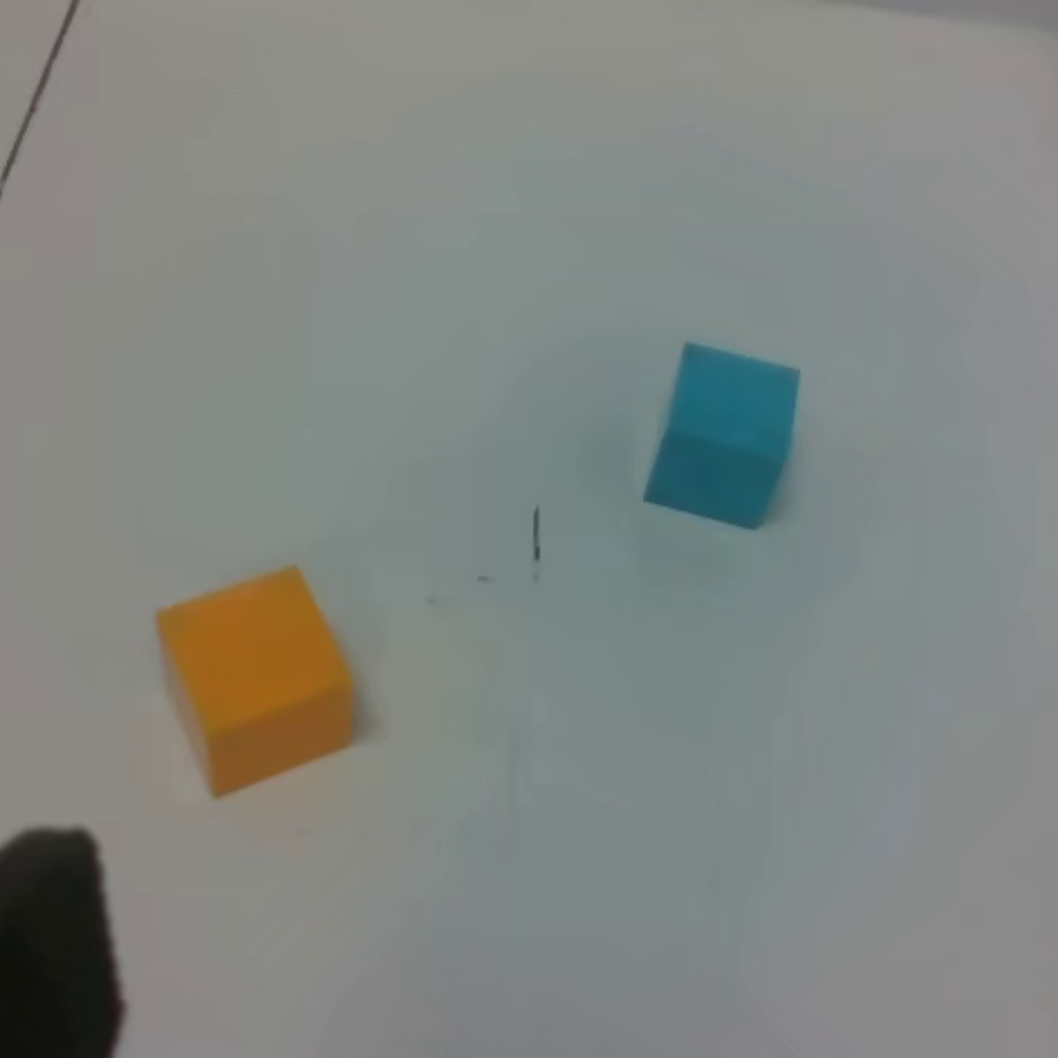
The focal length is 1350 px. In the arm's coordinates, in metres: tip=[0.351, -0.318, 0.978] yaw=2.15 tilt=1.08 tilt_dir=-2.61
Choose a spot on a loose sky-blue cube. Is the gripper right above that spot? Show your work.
Loose sky-blue cube: at (722, 433)
Spot straight below the gripper: below the image
Gap right in the image ≈ 0.076 m
Gap up in the image ≈ 0.250 m
Image right, in the arm's axes = (cos(yaw), sin(yaw)) = (cos(2.15), sin(2.15)) = (-0.547, 0.837)
Image up, in the arm's axes = (-sin(yaw), cos(yaw)) = (-0.837, -0.547)
Move = gap right × image right + gap up × image up = 0.076 × (-0.547, 0.837) + 0.250 × (-0.837, -0.547) = (-0.251, -0.073) m
Goal = tip + move = (0.351, -0.318) + (-0.251, -0.073) = (0.100, -0.391) m
Distance to move = √((-0.251)² + (-0.073)²) = 0.261 m
Lined up (within 0.02 m)? 0.261 ≥ 0.02, so no
